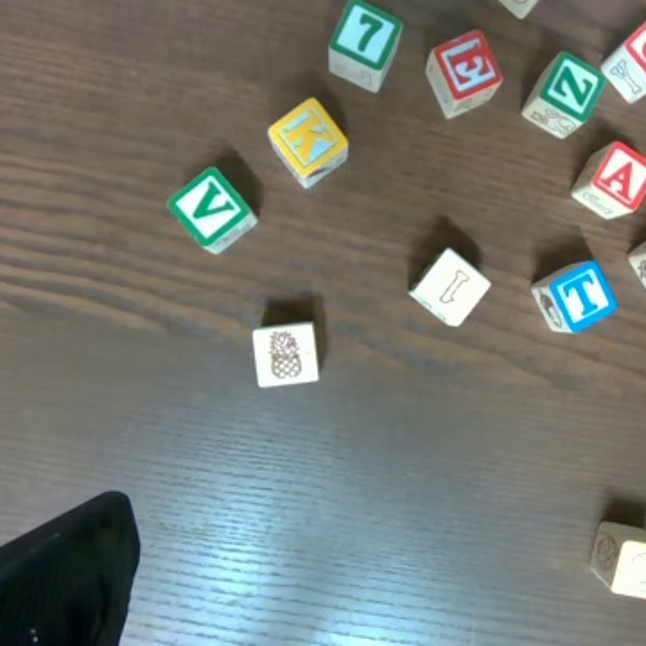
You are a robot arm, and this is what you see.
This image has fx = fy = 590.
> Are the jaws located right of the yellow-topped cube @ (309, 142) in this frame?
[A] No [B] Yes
B
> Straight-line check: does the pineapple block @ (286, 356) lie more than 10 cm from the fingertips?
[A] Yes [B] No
A
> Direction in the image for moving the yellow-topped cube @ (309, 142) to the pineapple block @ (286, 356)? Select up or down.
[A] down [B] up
A
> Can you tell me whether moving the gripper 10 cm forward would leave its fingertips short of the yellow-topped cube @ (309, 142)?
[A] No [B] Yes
B
